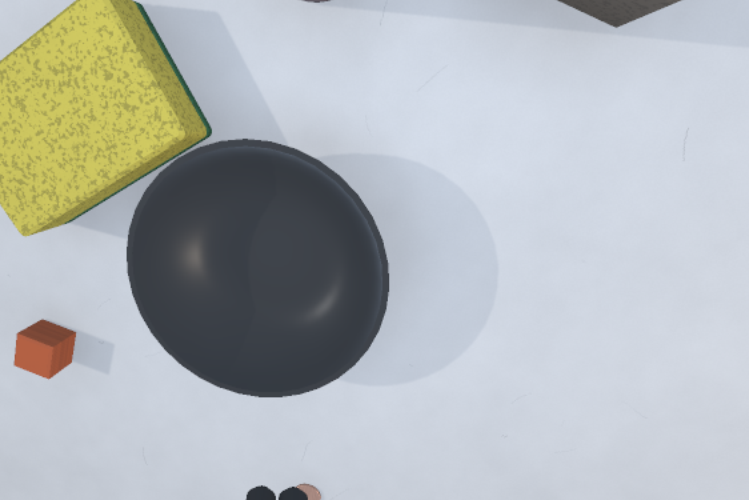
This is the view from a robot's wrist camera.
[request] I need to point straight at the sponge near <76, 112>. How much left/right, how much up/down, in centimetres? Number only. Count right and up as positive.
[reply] -10.5, 6.6
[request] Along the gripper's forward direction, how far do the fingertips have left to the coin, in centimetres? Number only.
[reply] 12.3
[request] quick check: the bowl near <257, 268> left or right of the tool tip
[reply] left
